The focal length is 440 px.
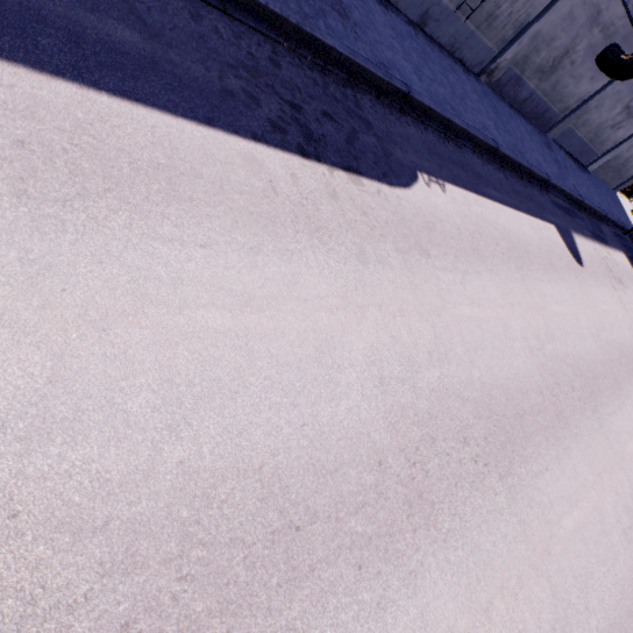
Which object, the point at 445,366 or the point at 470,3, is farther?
the point at 470,3

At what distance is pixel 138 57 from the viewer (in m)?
5.31

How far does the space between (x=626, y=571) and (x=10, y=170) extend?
9959 millimetres

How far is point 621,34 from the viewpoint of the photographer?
18.3 meters

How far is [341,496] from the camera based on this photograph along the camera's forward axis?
4.05 metres

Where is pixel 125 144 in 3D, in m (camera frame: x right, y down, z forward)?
(-1.87, -1.68, 4.54)

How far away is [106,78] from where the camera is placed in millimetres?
4828

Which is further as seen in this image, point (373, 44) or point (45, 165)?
point (373, 44)

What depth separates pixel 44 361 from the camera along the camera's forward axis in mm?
3101

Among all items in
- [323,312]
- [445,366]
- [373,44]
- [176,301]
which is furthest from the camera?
[373,44]

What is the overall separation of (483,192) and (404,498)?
9.58 meters

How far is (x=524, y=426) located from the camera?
6.98 meters

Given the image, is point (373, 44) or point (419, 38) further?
point (419, 38)

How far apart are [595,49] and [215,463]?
23408 millimetres

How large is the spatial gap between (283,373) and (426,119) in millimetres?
9327

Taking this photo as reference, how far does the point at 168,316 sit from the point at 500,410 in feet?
17.4

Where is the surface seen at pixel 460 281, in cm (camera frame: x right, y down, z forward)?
(273, -64, 808)

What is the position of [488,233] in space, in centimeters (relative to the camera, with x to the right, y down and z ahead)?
(414, -196, 1035)

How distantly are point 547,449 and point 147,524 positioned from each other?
6.65 metres

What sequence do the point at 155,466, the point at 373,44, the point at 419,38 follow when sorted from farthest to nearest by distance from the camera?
the point at 419,38 > the point at 373,44 > the point at 155,466

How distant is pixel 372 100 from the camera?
31.2 feet

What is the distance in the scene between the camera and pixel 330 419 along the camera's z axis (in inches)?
175

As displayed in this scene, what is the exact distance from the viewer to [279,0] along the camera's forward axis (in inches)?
319
